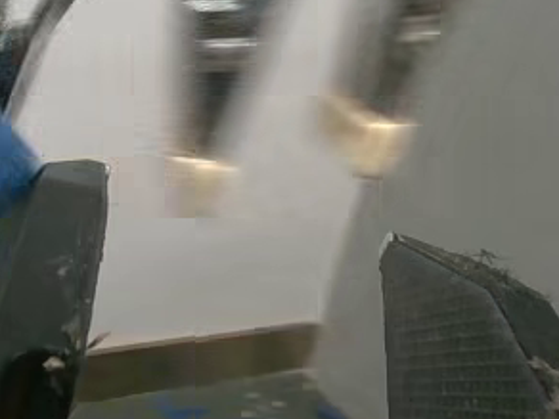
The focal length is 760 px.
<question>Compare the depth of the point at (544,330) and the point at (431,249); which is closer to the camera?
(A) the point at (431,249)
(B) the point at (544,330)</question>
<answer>B</answer>
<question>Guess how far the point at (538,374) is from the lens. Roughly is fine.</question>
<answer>3in</answer>
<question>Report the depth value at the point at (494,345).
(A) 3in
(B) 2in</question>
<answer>A</answer>
